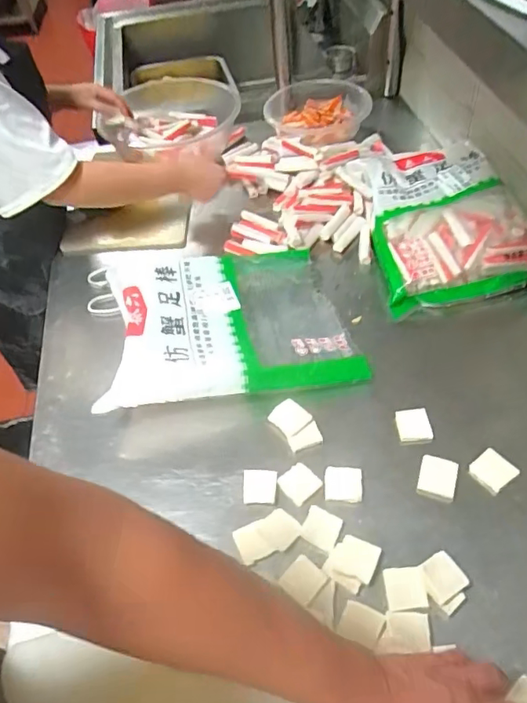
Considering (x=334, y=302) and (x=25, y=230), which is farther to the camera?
(x=25, y=230)

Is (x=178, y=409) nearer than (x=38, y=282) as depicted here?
Yes

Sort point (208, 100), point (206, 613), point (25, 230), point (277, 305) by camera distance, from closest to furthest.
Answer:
1. point (206, 613)
2. point (277, 305)
3. point (25, 230)
4. point (208, 100)

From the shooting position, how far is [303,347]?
2.577 ft

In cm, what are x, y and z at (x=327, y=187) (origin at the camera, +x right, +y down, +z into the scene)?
(12.4, -32.0, 105.2)

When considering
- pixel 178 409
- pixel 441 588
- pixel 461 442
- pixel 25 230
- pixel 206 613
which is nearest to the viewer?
pixel 206 613

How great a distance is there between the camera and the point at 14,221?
0.99m

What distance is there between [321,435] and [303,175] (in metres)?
0.59

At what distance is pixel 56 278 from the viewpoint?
3.283 feet

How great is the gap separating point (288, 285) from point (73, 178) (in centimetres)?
37.8

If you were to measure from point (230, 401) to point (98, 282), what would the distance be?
36.2cm

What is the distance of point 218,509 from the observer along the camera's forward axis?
0.68m

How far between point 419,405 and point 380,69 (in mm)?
1010

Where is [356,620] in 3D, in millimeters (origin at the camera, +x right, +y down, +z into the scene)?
(99, 286, 576)

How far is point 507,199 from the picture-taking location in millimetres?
848

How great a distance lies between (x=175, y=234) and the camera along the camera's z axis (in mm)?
1028

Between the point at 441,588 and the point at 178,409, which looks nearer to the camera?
the point at 441,588

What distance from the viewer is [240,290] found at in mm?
919

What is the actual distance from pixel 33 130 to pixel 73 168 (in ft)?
0.27

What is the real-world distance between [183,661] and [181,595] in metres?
0.06

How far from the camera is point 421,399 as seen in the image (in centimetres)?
74.6

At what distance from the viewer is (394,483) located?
26.53 inches

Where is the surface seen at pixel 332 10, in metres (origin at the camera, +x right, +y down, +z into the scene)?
(0.199, -0.976, 1.547)
